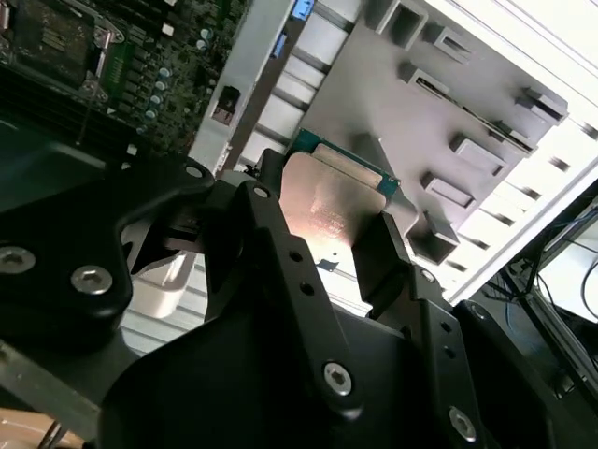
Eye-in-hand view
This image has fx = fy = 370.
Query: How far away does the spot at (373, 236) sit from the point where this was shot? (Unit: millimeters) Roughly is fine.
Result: 146 millimetres
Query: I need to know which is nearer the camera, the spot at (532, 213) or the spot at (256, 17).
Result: The spot at (256, 17)
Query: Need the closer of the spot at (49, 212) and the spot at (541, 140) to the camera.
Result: The spot at (49, 212)
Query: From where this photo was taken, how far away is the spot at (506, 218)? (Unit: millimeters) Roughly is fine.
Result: 428 millimetres
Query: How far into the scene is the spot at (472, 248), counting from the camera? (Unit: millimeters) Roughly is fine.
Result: 448 millimetres
